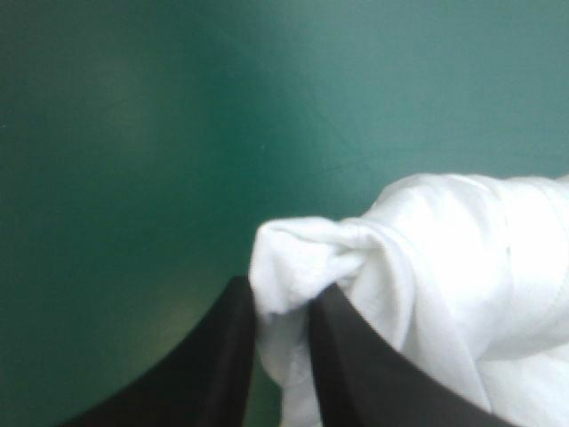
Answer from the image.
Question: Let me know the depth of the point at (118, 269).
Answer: 25.6 centimeters

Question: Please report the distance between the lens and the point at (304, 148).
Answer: 24.2 centimeters

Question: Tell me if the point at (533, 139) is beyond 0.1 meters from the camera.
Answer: yes

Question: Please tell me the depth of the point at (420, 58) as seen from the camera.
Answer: 23.5 centimeters

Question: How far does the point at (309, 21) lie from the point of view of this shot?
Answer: 24.9 centimeters

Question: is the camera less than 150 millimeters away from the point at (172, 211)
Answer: no

